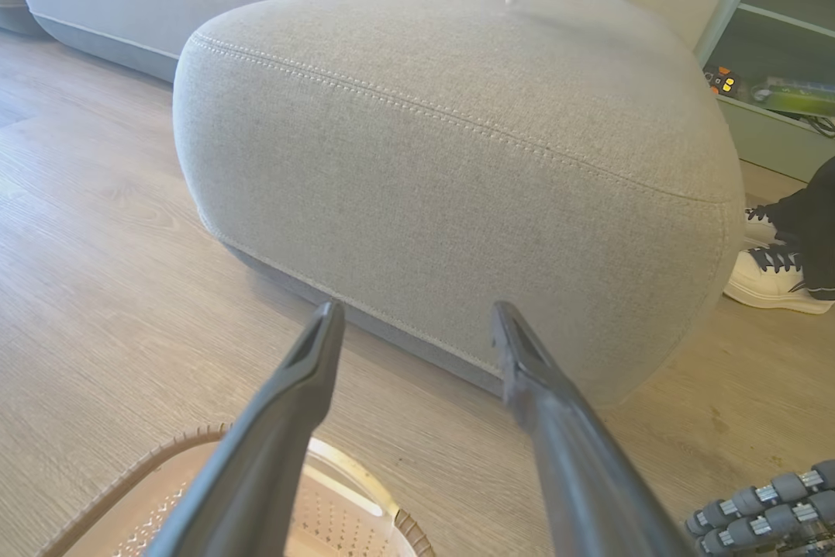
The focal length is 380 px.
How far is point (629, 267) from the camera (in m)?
0.271
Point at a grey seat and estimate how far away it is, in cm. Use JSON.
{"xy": [457, 153], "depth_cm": 28.6}
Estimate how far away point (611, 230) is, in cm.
26.6
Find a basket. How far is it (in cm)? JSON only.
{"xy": [350, 524], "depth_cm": 29.0}
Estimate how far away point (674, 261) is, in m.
0.266
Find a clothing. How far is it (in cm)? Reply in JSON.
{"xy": [825, 235], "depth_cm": 64.7}
